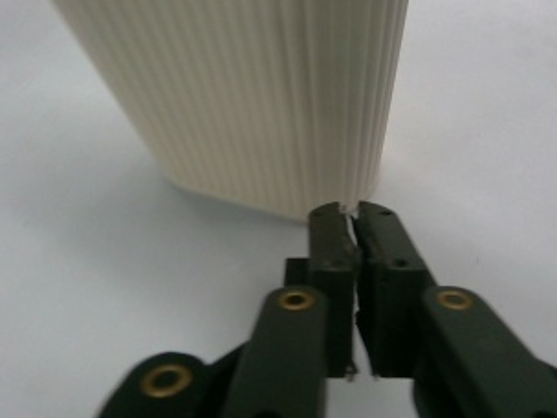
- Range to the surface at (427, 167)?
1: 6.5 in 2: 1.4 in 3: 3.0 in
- 1
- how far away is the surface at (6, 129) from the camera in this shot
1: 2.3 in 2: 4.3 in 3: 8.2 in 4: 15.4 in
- 3
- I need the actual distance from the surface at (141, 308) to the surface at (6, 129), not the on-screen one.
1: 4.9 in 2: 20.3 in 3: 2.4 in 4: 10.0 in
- 1
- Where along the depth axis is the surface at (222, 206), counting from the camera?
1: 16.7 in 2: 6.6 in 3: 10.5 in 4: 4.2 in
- 2
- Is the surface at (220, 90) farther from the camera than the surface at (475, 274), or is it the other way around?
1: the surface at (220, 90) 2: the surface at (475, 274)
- 2
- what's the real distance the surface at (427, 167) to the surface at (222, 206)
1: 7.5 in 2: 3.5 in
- 2
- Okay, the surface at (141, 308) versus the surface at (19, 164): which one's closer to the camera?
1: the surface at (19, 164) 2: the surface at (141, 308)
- 2
